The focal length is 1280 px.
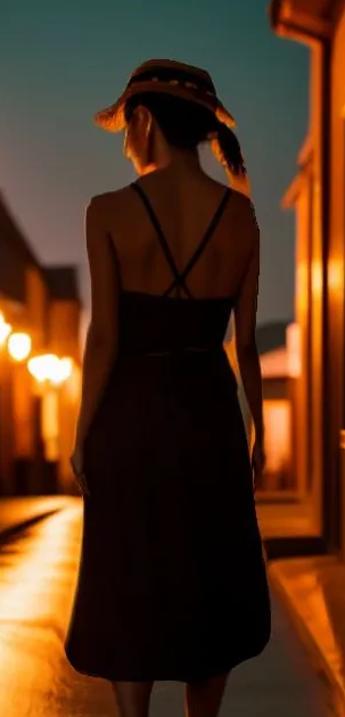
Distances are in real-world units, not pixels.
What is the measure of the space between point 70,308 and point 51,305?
6.10 feet

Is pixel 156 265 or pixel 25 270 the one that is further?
pixel 25 270

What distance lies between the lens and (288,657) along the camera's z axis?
19.6 feet

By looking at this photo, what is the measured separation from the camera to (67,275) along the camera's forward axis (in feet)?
165

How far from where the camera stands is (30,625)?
6.77m

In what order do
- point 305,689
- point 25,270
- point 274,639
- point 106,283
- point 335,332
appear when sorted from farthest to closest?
point 25,270 → point 335,332 → point 274,639 → point 305,689 → point 106,283

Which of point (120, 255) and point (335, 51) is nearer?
point (120, 255)

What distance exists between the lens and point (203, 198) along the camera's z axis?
329 cm

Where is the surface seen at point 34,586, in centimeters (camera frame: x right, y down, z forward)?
(-90, 149, 837)

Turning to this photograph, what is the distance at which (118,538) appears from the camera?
3232mm

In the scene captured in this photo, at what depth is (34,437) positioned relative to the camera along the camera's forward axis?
81.5 feet

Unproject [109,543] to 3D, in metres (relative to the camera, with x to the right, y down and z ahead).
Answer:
(-0.16, 0.47, 3.24)

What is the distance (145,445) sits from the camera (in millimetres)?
3237

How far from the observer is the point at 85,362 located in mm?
3185

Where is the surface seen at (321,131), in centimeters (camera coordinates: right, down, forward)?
(121, -184, 1032)

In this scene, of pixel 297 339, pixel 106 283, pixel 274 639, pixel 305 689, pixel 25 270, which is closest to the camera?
pixel 106 283

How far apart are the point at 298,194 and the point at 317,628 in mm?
13489

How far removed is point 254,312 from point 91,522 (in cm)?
72

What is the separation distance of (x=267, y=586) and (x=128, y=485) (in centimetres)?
48

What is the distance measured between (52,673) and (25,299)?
3156 cm

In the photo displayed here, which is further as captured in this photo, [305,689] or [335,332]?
[335,332]

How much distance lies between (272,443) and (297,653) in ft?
91.1

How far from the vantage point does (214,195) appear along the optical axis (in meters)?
3.32
